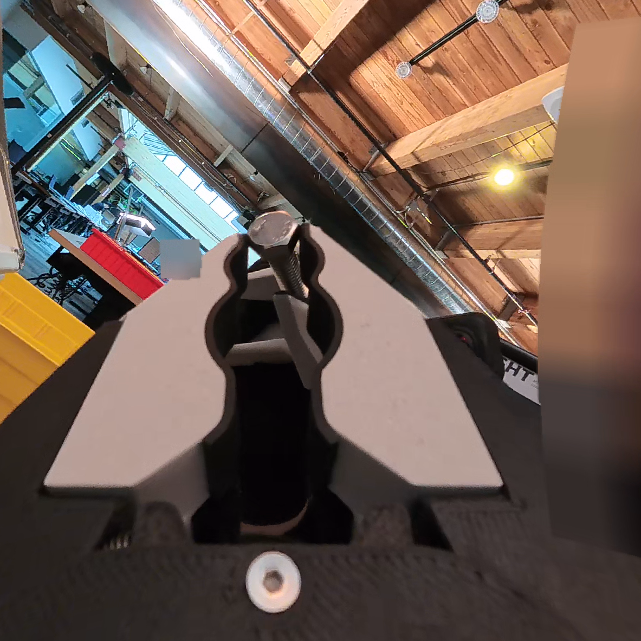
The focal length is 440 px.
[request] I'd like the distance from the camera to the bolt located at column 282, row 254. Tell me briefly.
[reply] The camera is separated from the bolt located at column 282, row 254 by 13.5 centimeters.
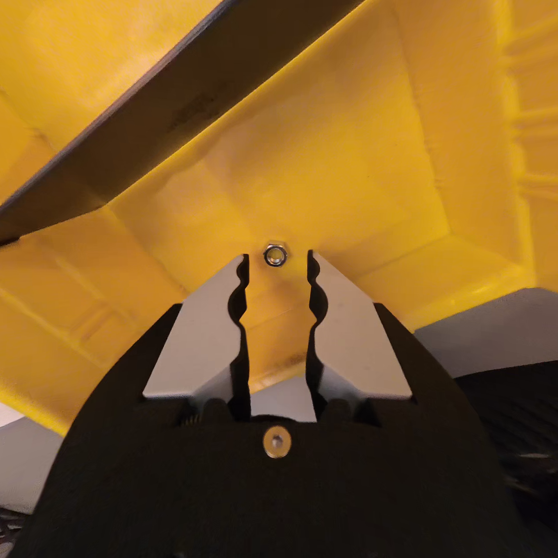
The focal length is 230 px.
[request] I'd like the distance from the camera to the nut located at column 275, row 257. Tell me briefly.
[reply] The camera is separated from the nut located at column 275, row 257 by 16.1 centimeters.
